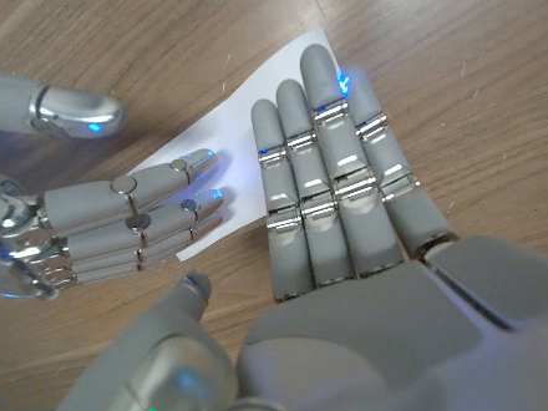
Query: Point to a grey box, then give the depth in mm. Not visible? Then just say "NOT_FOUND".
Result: NOT_FOUND
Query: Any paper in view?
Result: yes
